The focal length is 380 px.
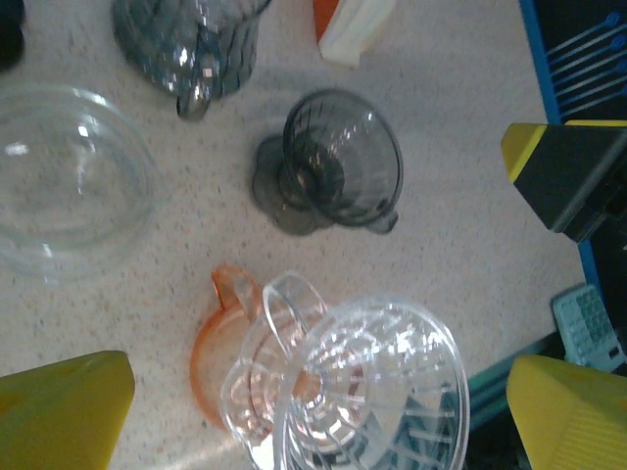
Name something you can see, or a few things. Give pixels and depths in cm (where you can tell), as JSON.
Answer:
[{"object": "clear glass bowl", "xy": [69, 176]}, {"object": "grey dripper", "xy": [333, 171], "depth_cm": 33.7}, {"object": "clear dripper", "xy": [367, 383]}]

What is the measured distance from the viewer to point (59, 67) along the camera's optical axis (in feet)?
0.866

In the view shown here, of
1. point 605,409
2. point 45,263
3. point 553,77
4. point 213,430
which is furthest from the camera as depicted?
point 553,77

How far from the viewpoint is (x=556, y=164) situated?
197 mm

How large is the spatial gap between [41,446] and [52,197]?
0.764ft

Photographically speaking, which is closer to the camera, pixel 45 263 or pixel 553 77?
pixel 45 263

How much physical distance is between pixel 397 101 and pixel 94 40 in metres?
0.300

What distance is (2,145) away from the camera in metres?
0.241

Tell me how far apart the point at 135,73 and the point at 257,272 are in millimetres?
181

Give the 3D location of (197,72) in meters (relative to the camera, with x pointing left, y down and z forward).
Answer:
(0.072, -0.100, 0.234)

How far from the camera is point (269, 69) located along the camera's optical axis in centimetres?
35.3

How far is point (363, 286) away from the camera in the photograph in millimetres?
370

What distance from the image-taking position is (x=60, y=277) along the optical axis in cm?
24.6

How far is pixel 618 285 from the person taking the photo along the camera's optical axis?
0.605 meters

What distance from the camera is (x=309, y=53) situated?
1.244 ft

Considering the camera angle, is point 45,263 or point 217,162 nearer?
point 45,263

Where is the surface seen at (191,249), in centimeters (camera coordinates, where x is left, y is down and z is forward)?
(9.3, 1.1, 29.2)

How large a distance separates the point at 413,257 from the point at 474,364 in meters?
0.148
